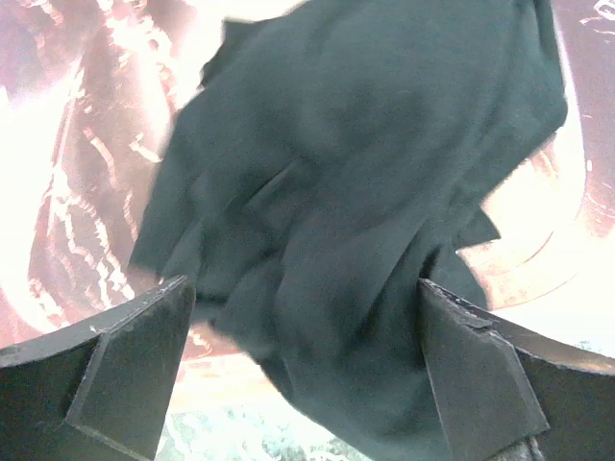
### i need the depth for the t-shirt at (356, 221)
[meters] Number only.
0.161

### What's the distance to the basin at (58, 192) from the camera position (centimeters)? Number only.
29.8

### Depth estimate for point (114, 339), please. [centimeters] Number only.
8.7

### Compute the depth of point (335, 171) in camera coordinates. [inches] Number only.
6.7

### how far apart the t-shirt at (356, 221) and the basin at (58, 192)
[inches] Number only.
10.3

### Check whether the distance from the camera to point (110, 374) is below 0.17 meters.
Yep

